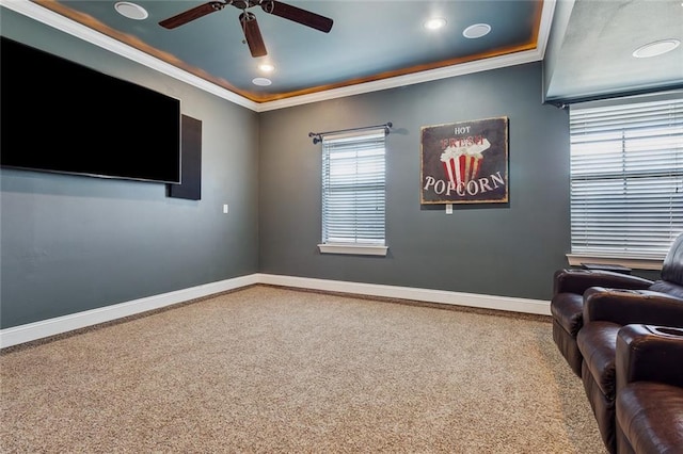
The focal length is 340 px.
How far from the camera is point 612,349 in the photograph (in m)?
1.51

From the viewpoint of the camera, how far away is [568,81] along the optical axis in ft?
10.1

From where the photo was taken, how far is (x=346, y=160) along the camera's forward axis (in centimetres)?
479

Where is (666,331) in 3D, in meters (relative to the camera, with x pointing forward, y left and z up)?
(1.26, -1.21, -0.39)

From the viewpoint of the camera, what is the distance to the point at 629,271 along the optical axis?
2816 millimetres

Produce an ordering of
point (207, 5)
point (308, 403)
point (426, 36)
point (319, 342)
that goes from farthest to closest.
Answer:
point (426, 36), point (319, 342), point (207, 5), point (308, 403)

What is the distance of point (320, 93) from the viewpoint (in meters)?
4.85

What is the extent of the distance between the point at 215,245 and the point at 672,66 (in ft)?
16.7

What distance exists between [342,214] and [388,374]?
9.32 feet

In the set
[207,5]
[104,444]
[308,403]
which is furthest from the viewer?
[207,5]

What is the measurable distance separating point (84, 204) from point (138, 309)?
4.09 ft

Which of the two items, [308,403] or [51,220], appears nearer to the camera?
[308,403]

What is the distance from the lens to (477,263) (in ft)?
13.0

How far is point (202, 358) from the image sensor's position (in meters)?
2.51

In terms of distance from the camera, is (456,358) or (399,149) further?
(399,149)

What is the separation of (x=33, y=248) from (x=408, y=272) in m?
3.80

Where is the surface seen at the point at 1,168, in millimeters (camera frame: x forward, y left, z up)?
(2711, 2710, 464)

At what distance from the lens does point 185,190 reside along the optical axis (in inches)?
167

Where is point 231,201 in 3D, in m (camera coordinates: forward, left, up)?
(4.96, 1.61, 0.37)

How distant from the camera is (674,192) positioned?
3166mm

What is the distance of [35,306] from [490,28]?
15.9 ft

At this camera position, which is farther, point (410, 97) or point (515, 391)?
point (410, 97)

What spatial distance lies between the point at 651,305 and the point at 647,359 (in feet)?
2.61
